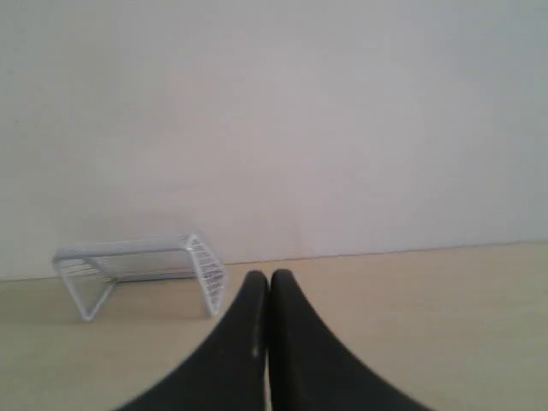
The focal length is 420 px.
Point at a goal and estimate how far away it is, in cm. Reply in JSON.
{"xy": [142, 274], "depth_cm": 69.6}
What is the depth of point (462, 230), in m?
0.63
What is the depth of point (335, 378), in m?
0.07
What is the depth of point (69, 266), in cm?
62.6
